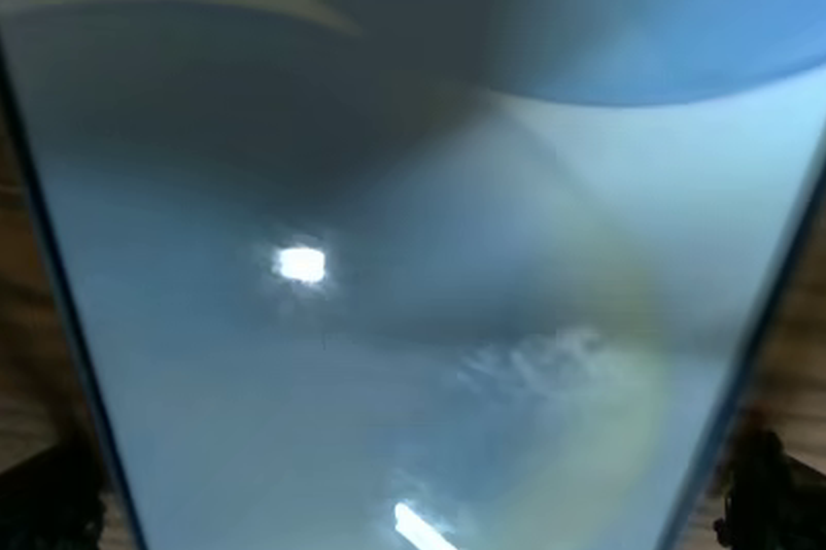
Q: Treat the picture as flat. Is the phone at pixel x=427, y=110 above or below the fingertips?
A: Above
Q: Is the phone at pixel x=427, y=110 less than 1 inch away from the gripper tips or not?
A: No
